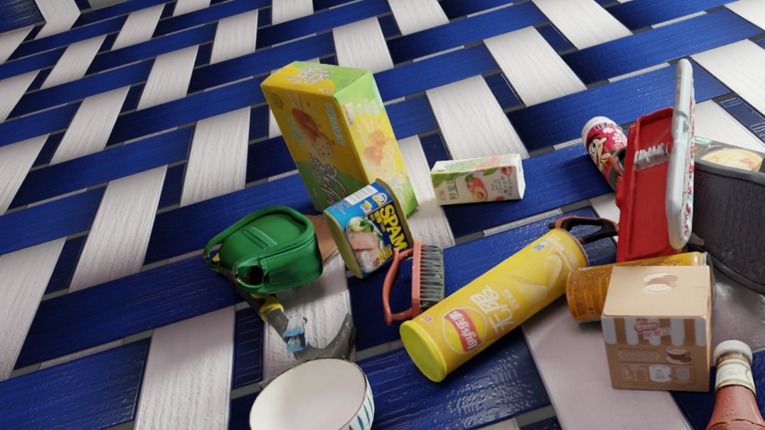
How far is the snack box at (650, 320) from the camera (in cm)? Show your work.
Edge pixels: (657, 265), (657, 390)
True size across the view ≈ 11.9 cm
Size in pixels = 390 - 265 = 125 px
Focal length ≈ 780 px
Depth = focal length × true size / size in pixels = 780 × 11.9 / 125 = 74.3 cm
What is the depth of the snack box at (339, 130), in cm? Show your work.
Edge pixels: (352, 67), (406, 217)
True size across the view ≈ 21.4 cm
Size in pixels = √((406 - 352)² + (217 - 67)²) = 159 px
Depth = focal length × true size / size in pixels = 780 × 21.4 / 159 = 105.0 cm
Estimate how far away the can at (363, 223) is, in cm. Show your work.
Edge pixels: (350, 194), (387, 262)
True size across the view ≈ 9.7 cm
Size in pixels = √((387 - 350)² + (262 - 194)²) = 77 px
Depth = focal length × true size / size in pixels = 780 × 9.7 / 77 = 98.3 cm
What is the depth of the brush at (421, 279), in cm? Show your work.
Edge pixels: (415, 241), (415, 317)
True size across the view ≈ 8.8 cm
Size in pixels = 317 - 241 = 76 px
Depth = focal length × true size / size in pixels = 780 × 8.8 / 76 = 90.3 cm
